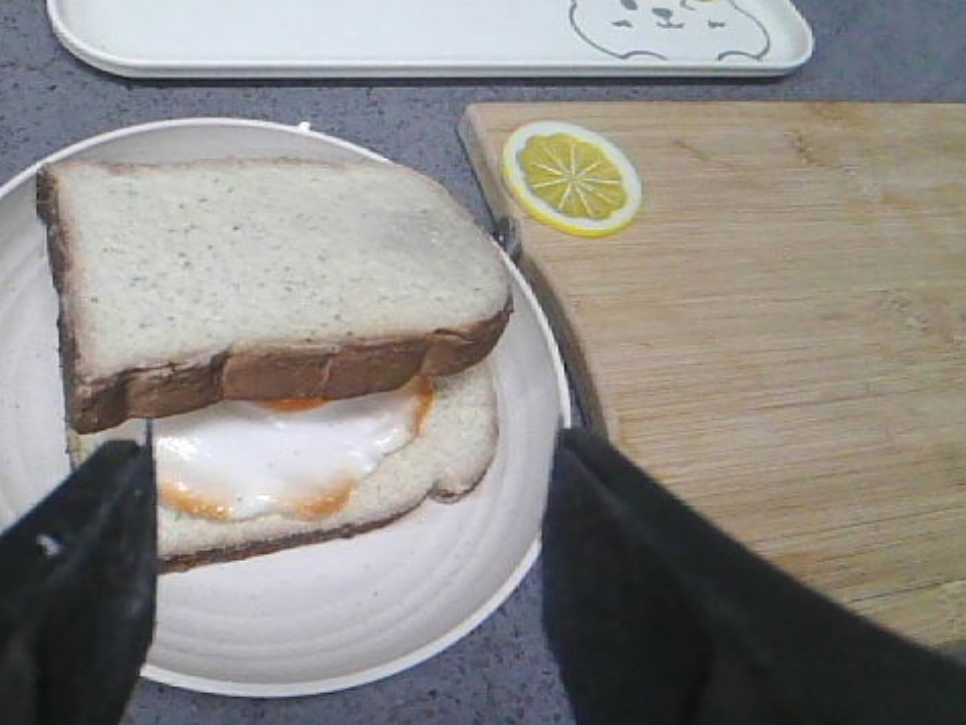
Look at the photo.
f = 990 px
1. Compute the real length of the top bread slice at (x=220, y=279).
approximately 0.139 m
